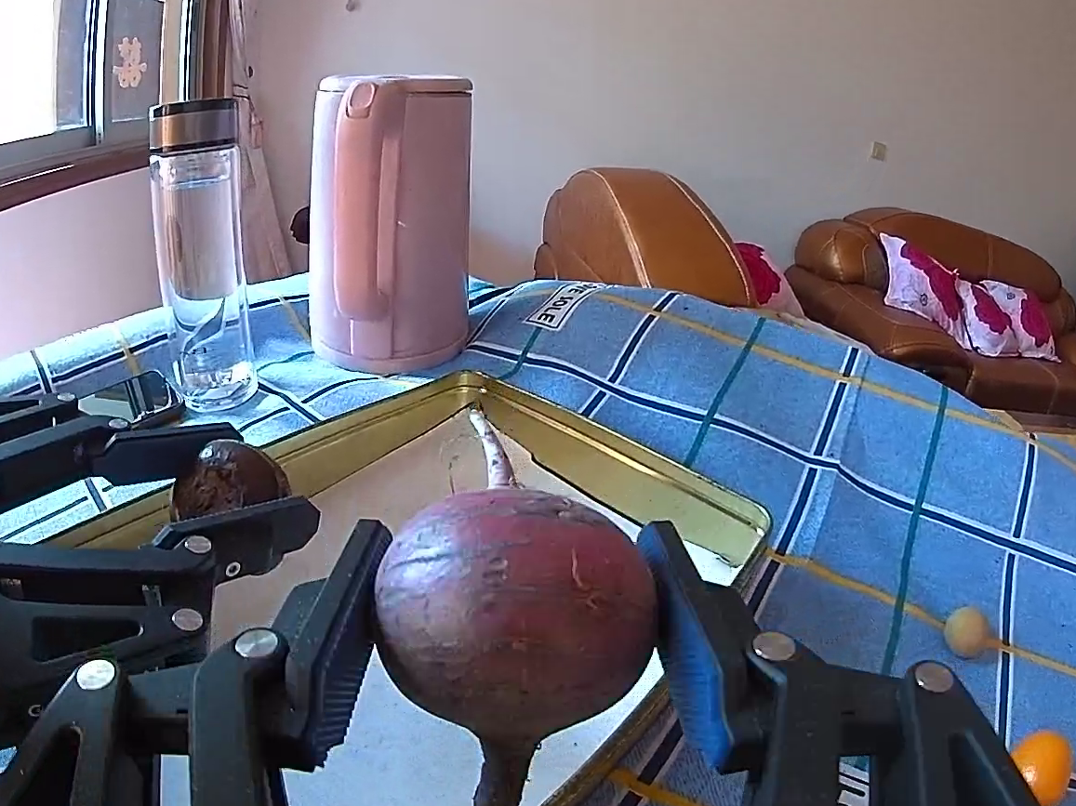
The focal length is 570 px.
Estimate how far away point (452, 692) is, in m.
0.077
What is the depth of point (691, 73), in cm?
212.7
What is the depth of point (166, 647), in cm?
9.4
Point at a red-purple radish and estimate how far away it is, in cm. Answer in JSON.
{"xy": [511, 599], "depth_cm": 8.1}
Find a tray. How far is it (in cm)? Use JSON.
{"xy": [403, 771], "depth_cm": 15.9}
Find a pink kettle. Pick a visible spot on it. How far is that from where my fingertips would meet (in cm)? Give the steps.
Where the fingertips would meet: pixel (515, 542), depth ≈ 12.9 cm
Pink kettle: pixel (392, 141), depth ≈ 33.9 cm
Forward = object depth - fingertip depth = 33.9 - 12.9 = 21.0 cm
Right of the fingertips ≈ -7.7 cm
Down from the fingertips ≈ -19.3 cm
Distance = √(forward² + right² + down²) = √(21.0² + (-7.7)² + (-19.3)²) = 29.5 cm
